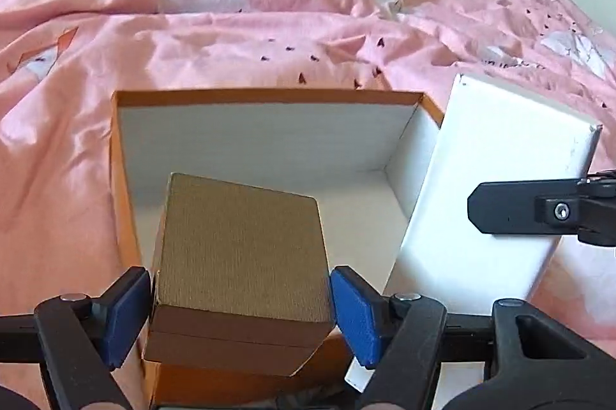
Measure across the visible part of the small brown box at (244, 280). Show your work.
Actual span: about 6.1 cm
Endpoints: (233, 372), (256, 186)
Apparent span = sqrt((256 - 233)^2 + (372 - 186)^2) = 187 px
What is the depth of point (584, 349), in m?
0.066
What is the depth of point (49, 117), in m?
0.393
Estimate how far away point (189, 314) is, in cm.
12.3
